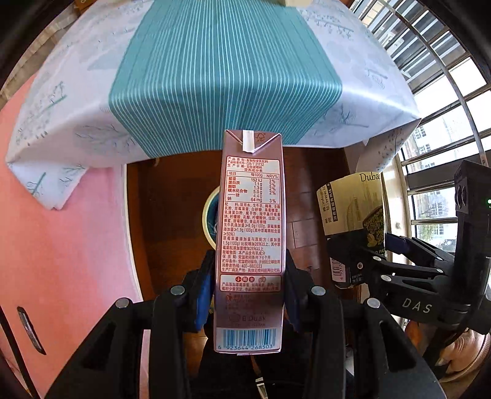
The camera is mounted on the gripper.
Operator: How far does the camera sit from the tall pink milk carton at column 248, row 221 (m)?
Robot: 0.100 meters
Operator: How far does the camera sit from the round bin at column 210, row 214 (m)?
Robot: 0.554 meters
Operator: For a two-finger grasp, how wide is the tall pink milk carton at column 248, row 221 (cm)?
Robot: 3.7 centimeters
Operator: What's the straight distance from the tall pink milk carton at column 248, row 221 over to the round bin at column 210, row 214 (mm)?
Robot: 466 millimeters
